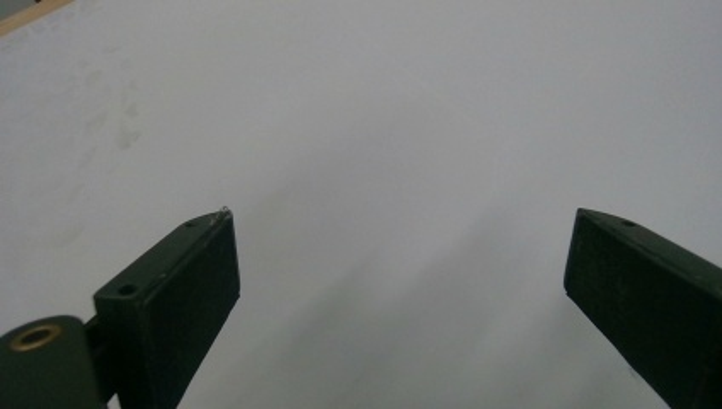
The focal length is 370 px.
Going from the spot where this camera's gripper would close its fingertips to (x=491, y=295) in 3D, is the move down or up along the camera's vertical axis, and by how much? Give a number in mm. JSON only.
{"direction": "down", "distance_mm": 23}

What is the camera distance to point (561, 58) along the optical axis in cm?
17.4

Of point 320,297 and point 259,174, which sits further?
point 259,174

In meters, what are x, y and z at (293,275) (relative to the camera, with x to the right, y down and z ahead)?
(-0.026, 0.027, 0.140)

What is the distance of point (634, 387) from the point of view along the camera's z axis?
0.344 ft

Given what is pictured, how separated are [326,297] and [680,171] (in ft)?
0.454

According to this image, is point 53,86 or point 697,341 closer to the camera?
point 697,341

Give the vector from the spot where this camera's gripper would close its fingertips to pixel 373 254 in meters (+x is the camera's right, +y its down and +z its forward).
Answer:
(-0.005, 0.011, 0.026)

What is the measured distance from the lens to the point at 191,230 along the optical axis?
0.081 m

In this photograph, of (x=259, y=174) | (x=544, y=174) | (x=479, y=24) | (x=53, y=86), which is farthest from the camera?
(x=53, y=86)

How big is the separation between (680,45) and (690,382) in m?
0.170

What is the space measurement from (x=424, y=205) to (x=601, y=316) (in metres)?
0.074

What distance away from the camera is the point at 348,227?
14.7 cm

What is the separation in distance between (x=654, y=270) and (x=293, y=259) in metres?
0.111

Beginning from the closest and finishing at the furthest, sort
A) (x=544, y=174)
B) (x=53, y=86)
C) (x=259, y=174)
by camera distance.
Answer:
(x=544, y=174), (x=259, y=174), (x=53, y=86)

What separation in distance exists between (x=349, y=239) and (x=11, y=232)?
0.164 metres

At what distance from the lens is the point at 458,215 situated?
0.141 metres

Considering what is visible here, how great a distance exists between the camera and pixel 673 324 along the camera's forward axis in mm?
65

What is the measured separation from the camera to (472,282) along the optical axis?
128 millimetres

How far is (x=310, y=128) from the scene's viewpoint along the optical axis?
0.177 meters

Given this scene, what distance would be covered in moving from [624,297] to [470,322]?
5.3 cm

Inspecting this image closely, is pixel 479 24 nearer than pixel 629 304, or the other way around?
pixel 629 304

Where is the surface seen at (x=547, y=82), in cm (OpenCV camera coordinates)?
(8.5, -5.5, 16.8)

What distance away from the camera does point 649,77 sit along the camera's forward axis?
0.159m

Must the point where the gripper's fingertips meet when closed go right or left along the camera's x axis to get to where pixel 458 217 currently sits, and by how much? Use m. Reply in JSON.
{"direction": "right", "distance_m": 0.028}

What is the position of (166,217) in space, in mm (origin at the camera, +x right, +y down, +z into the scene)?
(-87, 6, 164)

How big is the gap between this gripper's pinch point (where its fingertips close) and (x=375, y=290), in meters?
0.030
